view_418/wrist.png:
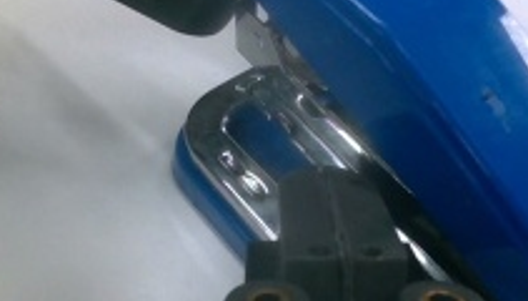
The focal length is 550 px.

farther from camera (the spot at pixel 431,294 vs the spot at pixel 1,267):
The spot at pixel 1,267
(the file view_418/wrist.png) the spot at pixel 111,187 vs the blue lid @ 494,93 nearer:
The blue lid @ 494,93
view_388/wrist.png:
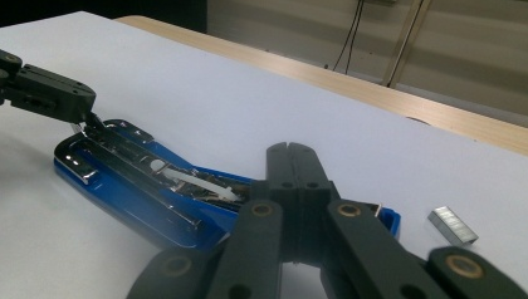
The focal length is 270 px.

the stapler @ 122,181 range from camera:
16 centimetres
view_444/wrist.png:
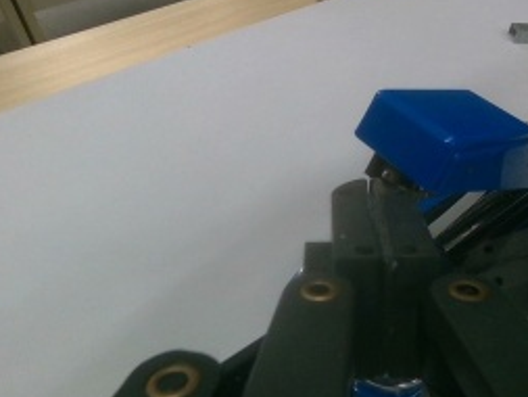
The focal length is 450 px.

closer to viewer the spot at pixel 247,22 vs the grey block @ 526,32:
The grey block @ 526,32
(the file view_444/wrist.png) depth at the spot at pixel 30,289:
17 centimetres
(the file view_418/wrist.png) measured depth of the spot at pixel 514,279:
8 centimetres
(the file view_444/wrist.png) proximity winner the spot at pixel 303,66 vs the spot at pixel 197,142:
The spot at pixel 197,142
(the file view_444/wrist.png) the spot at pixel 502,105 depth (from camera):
23 centimetres
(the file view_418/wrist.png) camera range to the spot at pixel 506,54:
8 centimetres
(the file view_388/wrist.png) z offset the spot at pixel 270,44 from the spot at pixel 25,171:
125 centimetres
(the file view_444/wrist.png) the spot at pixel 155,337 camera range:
16 centimetres
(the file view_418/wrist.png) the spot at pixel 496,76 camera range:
8 centimetres
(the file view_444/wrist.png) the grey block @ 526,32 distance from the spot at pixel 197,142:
22 centimetres
